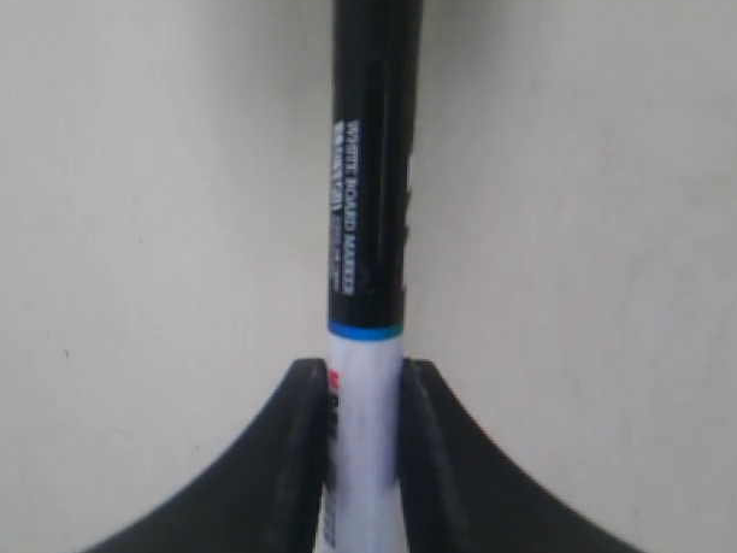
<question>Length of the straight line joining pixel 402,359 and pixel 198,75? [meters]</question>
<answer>0.097</answer>
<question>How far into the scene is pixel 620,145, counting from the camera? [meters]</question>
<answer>0.122</answer>
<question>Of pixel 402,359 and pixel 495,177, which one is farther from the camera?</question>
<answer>pixel 495,177</answer>
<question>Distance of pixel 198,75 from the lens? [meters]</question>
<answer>0.157</answer>
